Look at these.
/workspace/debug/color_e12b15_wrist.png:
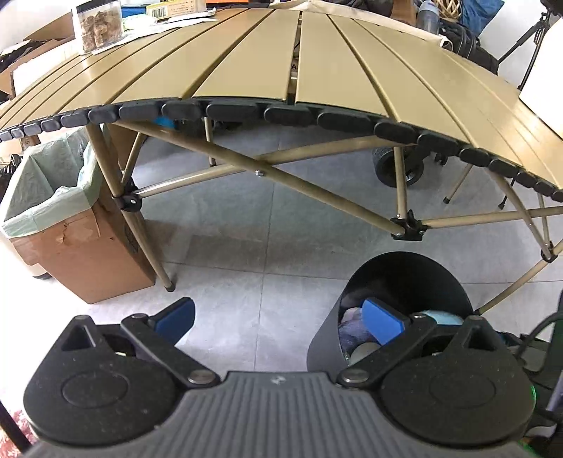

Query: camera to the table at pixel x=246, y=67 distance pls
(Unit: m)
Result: I'd say 0.162 m.
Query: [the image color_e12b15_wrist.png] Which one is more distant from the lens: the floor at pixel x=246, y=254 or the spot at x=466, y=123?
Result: Probably the floor at pixel x=246, y=254.
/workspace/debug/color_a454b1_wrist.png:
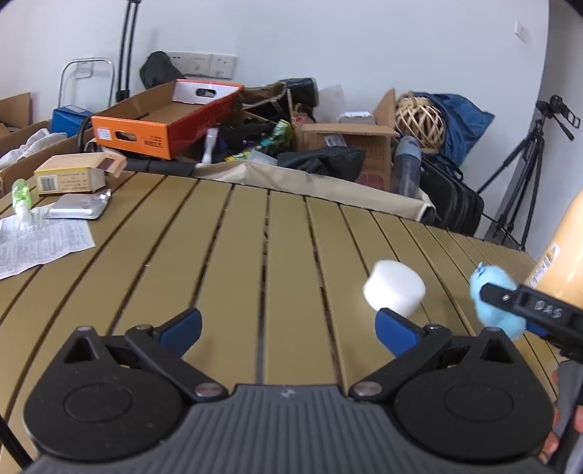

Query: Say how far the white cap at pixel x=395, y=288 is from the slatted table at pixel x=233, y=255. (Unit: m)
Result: Estimated: 0.172 m.
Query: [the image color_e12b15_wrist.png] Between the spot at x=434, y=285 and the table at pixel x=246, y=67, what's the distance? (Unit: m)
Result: Straight line: 0.394 m.
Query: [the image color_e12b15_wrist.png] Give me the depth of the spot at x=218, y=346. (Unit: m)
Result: Approximately 0.519 m.
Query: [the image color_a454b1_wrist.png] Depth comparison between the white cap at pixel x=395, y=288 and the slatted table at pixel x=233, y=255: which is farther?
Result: Farther: the slatted table
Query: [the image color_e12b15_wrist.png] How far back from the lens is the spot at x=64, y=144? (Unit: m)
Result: I'd say 0.401 m.
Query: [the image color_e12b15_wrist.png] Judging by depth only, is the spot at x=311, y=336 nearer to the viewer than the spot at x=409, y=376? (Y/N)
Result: N
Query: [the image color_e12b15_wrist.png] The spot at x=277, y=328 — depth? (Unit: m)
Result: 0.552 m or so.
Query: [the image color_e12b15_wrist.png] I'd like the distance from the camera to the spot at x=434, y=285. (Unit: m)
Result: The depth is 0.363 m.
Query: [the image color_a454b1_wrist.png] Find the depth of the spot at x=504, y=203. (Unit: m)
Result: The spot at x=504, y=203 sits about 1.054 m away.
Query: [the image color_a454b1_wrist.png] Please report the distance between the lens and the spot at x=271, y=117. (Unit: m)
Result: That's 0.770 m.
